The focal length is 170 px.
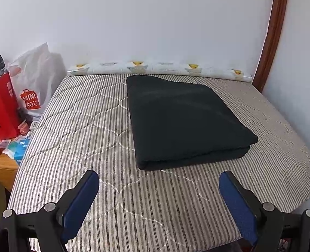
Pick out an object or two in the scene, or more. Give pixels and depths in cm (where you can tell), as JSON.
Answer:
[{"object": "white plastic bag", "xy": [35, 81], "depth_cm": 53.0}, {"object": "white wall", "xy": [161, 14], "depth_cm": 58.6}, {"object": "folded dark garment", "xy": [186, 123], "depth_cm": 37.3}, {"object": "wooden stand", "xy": [2, 169]}]

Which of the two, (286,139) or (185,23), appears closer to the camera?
(286,139)

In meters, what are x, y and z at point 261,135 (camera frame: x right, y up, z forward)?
(0.329, -0.032, 0.436)

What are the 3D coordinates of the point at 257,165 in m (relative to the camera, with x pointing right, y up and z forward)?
(0.255, -0.101, 0.347)

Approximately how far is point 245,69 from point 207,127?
2.044ft

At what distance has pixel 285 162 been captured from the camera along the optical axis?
13.86 inches

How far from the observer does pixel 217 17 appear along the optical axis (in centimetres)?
60.2

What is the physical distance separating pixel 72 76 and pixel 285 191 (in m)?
0.846

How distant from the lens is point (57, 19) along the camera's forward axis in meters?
0.516

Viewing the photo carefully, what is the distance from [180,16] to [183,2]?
6.7cm

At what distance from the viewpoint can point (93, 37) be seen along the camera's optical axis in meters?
0.605

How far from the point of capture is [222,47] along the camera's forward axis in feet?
2.263

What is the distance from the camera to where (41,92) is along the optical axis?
0.572m

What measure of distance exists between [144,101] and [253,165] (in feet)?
1.080

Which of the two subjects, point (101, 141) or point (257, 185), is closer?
point (257, 185)

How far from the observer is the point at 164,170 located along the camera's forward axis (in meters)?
0.333

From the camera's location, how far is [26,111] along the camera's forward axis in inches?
23.05
